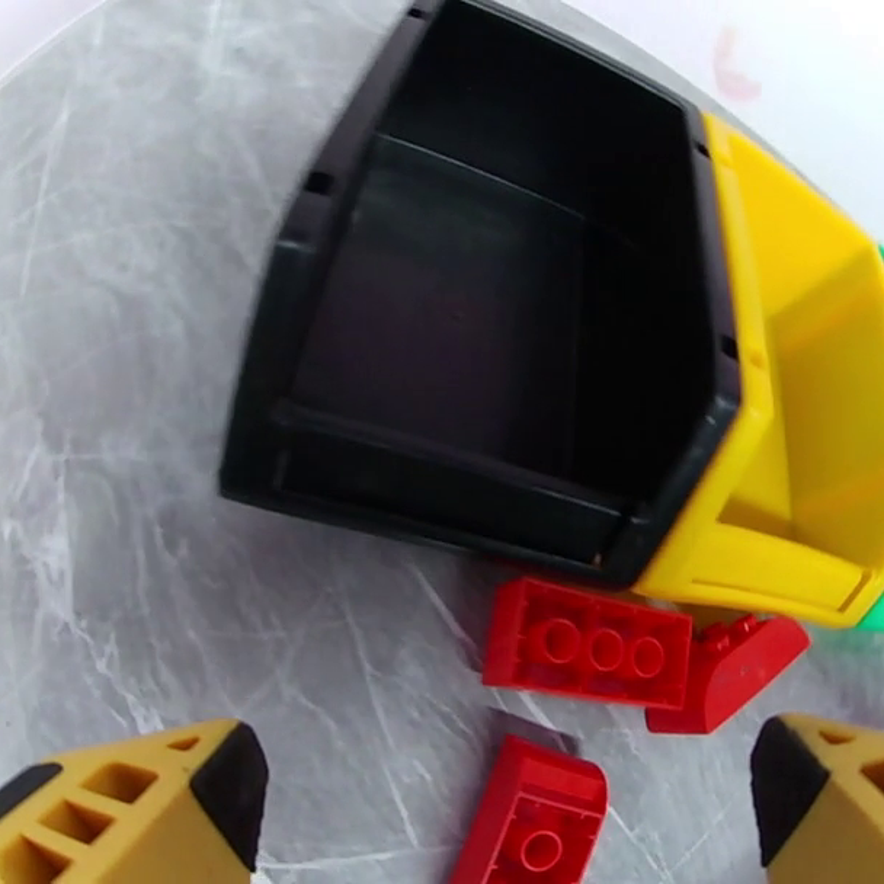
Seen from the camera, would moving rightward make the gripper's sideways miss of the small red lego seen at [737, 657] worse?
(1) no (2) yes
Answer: 1
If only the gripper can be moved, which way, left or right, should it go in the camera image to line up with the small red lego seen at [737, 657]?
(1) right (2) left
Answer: 1
